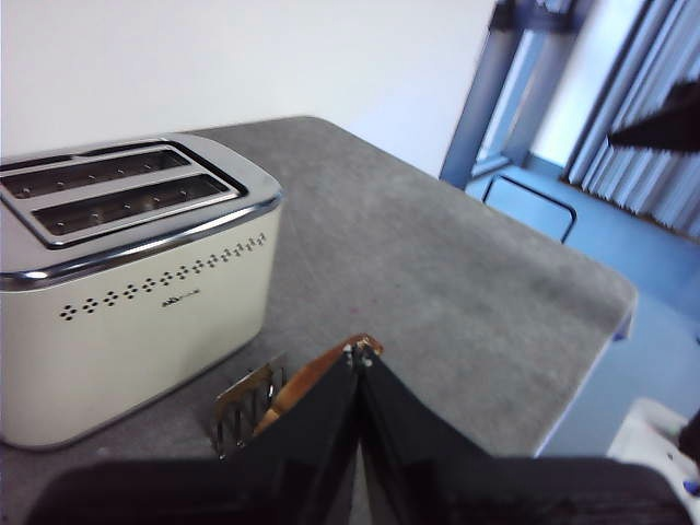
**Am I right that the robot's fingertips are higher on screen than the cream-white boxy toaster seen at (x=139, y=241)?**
no

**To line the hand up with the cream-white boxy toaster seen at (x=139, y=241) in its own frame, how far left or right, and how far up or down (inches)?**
5.7 in to the left; 1.2 in down

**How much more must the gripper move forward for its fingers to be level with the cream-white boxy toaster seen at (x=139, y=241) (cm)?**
20.0 cm

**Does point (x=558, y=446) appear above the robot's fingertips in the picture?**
no

